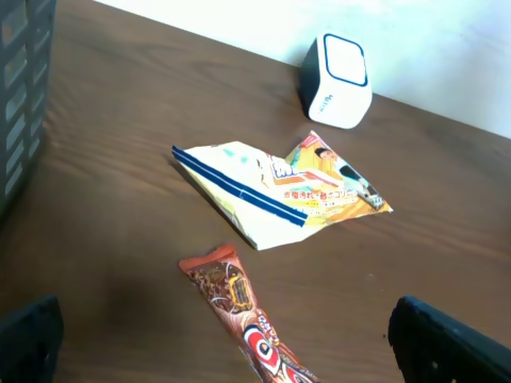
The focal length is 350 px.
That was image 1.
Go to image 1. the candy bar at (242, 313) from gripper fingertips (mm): 175
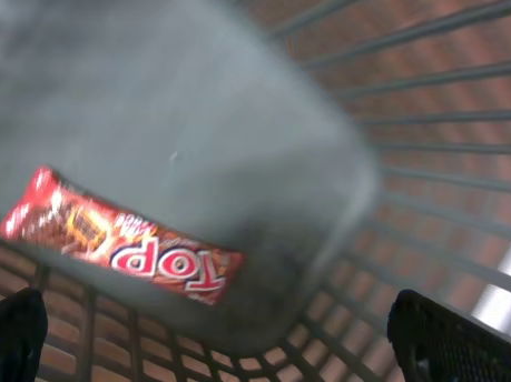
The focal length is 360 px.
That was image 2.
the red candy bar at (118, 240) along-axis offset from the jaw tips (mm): 148
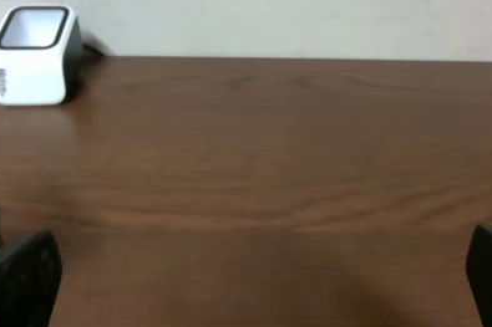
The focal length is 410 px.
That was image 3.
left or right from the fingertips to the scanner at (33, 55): left
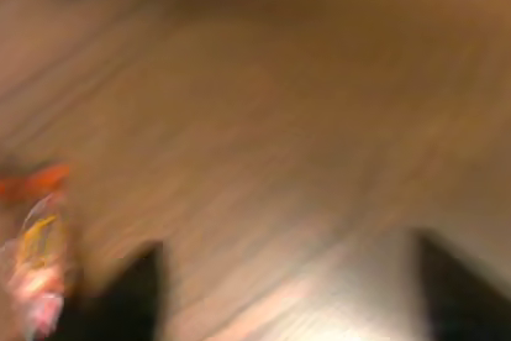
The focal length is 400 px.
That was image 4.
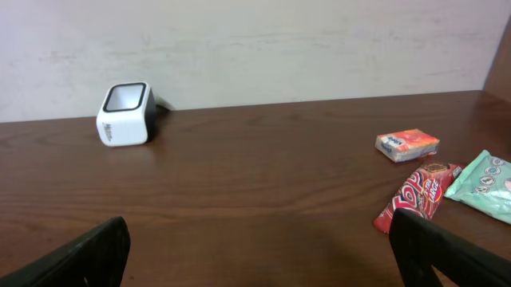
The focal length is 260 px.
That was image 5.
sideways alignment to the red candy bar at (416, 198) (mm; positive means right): 193
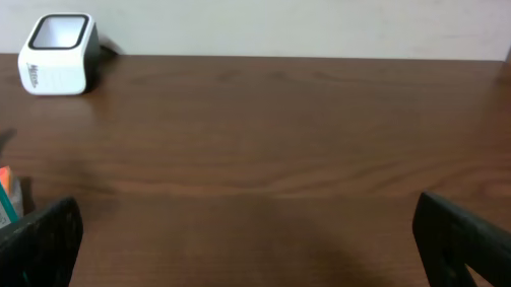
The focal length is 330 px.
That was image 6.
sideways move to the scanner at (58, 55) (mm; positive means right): -247
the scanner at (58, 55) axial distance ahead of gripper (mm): 352
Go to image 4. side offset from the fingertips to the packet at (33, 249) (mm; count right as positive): -161
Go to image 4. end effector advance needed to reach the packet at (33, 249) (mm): 130
